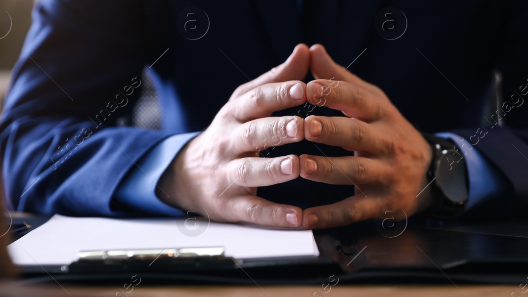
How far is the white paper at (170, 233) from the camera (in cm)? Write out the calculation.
Endpoints: (9, 244), (317, 244)
Actual size ≈ 30.1 cm
Apparent size = 317 - 9 = 308 px
Focal length ≈ 600 px
Depth = focal length · actual size / apparent size = 600 · 30.1 / 308 = 58.6 cm
